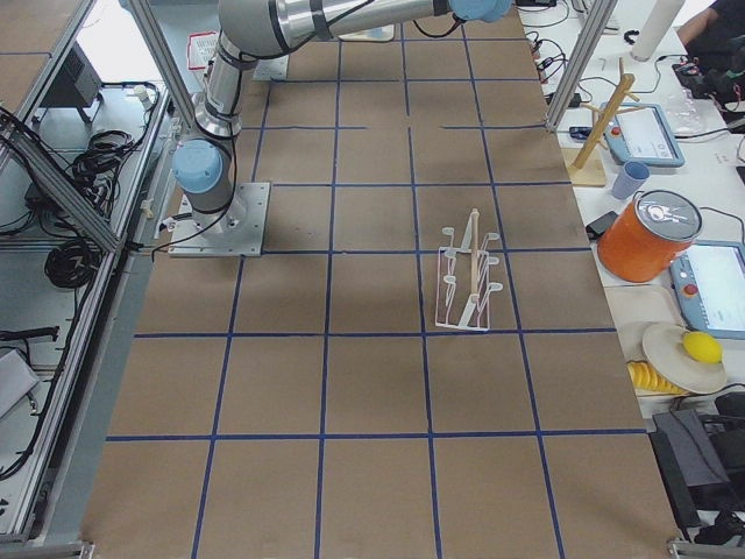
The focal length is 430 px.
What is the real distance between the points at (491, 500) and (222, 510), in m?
0.55
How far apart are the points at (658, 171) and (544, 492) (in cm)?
111.5
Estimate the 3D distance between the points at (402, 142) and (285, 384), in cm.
83.8
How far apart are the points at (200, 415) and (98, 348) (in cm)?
123.6
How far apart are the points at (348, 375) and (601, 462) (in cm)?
57.4
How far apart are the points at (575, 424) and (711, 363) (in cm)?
41.1
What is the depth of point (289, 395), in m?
0.99
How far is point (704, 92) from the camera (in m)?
1.59
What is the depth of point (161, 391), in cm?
99.6
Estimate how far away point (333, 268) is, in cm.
115.4
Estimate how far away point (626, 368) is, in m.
1.02
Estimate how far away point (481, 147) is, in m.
1.37
